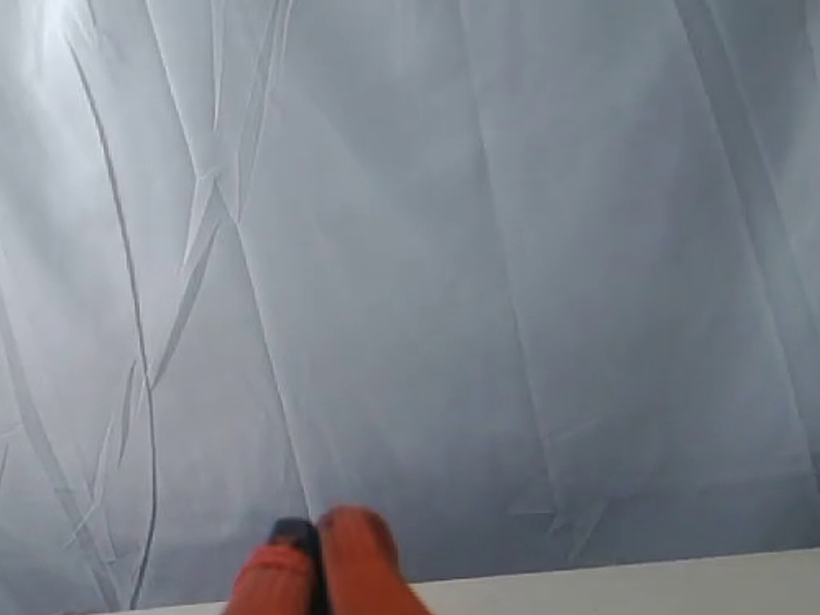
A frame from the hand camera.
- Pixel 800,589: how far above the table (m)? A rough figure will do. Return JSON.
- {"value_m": 0.00}
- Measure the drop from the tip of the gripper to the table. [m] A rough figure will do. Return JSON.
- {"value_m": 0.27}
